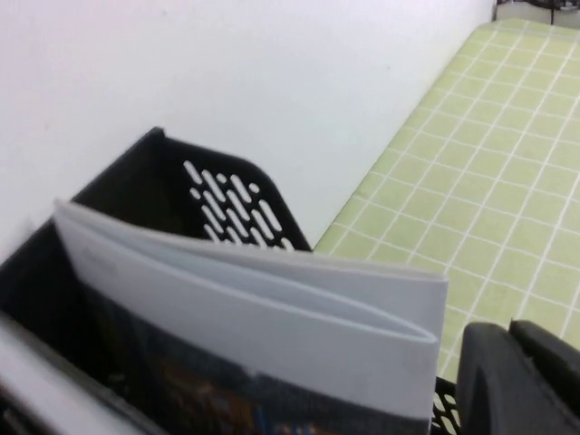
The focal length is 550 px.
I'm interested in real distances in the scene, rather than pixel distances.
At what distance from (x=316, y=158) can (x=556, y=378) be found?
54.4cm

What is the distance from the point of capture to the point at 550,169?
0.731 m

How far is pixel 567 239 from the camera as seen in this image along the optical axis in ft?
2.108

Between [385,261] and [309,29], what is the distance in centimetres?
28.1

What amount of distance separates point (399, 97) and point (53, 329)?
58.6 cm

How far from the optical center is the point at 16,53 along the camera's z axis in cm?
29.3

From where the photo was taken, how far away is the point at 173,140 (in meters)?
0.393

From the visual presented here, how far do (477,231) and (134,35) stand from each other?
47.2 centimetres

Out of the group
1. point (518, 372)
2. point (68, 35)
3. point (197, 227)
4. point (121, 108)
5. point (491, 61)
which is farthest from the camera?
point (491, 61)

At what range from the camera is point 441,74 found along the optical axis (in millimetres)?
933

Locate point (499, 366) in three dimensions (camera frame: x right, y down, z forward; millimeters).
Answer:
(35, 24, 93)

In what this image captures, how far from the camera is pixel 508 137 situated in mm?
792

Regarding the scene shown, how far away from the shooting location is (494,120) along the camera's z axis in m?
0.824

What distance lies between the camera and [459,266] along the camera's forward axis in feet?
2.086

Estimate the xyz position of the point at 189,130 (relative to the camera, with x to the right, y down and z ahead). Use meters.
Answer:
(-0.079, -0.072, 0.428)

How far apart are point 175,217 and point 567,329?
406mm

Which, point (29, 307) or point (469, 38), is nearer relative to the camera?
point (29, 307)

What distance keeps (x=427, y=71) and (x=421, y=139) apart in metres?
0.119

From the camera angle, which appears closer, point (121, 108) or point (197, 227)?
point (121, 108)

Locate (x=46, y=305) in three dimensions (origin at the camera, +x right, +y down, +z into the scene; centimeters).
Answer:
(-15.2, 5.1, 34.5)

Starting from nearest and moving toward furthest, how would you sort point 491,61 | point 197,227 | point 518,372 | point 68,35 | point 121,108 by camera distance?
1. point 518,372
2. point 68,35
3. point 121,108
4. point 197,227
5. point 491,61

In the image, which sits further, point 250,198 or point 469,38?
point 469,38

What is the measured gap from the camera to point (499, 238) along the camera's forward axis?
25.87 inches
